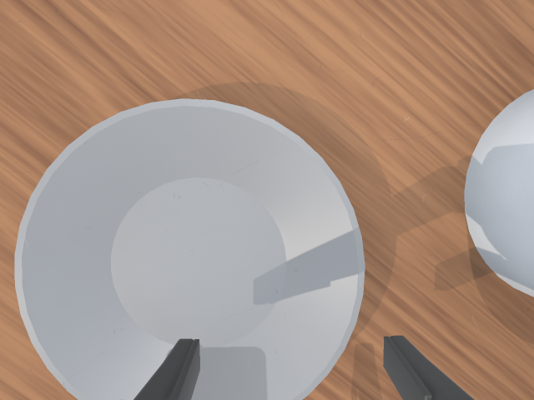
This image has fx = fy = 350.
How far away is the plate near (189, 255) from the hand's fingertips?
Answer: The gap is 2.6 inches.
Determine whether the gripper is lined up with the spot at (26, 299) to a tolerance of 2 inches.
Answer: No
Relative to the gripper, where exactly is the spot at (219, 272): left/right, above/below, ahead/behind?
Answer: That's 1.3 inches to the left, 0.9 inches up and 1.2 inches forward.
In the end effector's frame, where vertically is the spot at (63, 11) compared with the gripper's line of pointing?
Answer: 5.8 inches up.
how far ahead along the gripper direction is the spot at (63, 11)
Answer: The spot at (63, 11): 1.5 inches.
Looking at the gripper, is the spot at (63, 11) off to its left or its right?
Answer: Easy: left.
